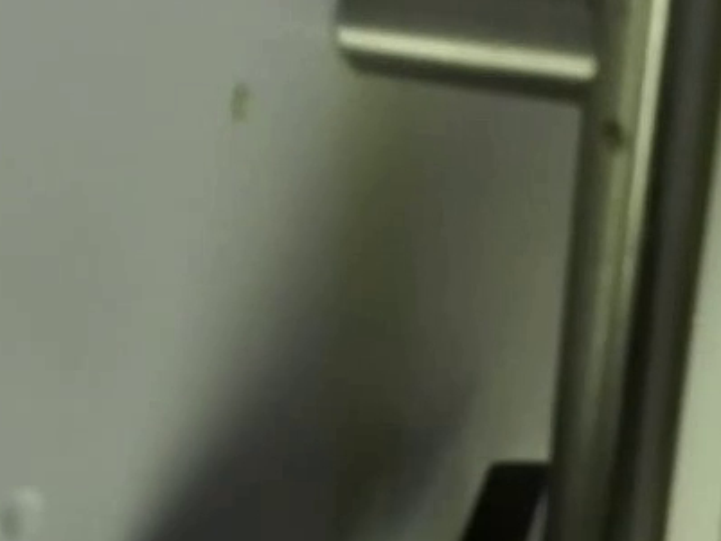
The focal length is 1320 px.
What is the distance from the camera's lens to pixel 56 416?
0.110m

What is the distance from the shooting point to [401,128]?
13.8cm

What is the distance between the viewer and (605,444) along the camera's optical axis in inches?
4.35

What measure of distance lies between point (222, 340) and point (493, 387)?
0.154 feet

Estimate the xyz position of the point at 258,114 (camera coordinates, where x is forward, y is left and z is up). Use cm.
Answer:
(12.1, 0.8, 1.3)

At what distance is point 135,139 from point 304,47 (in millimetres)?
21

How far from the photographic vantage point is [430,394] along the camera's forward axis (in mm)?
149

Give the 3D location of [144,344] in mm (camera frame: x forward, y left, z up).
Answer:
(116, 17, -6)

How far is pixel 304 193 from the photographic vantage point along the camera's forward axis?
12.8 centimetres

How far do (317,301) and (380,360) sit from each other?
1.3 centimetres

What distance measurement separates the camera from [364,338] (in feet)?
0.454

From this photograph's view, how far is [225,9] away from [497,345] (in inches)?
2.30

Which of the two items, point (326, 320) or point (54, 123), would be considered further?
point (326, 320)

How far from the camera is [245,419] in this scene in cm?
12.6

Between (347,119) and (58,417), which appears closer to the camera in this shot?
(58,417)

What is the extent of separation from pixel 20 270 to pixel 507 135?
2.54 inches

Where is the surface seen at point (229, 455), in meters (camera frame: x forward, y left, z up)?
(0.125, 0.012, -0.017)

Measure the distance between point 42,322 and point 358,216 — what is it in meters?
0.037

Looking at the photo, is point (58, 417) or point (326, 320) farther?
point (326, 320)

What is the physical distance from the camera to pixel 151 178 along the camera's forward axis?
4.47 inches

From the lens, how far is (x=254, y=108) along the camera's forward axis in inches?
4.75
